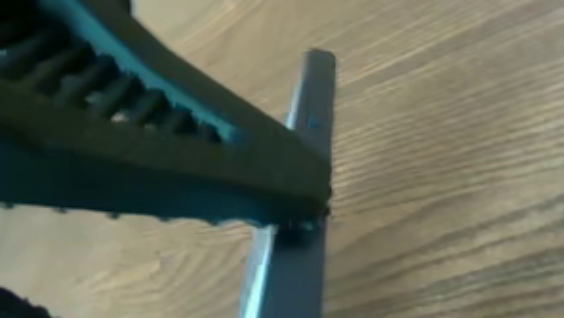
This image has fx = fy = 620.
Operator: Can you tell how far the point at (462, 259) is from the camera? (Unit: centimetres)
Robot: about 27.0 cm
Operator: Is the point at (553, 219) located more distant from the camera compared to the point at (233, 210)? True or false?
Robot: true
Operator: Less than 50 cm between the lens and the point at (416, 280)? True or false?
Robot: true
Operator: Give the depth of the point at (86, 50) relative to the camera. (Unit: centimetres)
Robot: about 9.3 cm
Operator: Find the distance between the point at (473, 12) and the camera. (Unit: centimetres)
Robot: about 32.7 cm
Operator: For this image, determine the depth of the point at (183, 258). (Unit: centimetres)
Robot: about 45.9 cm
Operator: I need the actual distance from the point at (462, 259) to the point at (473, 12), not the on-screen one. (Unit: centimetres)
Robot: about 13.6 cm
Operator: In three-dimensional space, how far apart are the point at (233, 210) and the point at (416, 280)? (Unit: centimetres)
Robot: about 22.1 cm
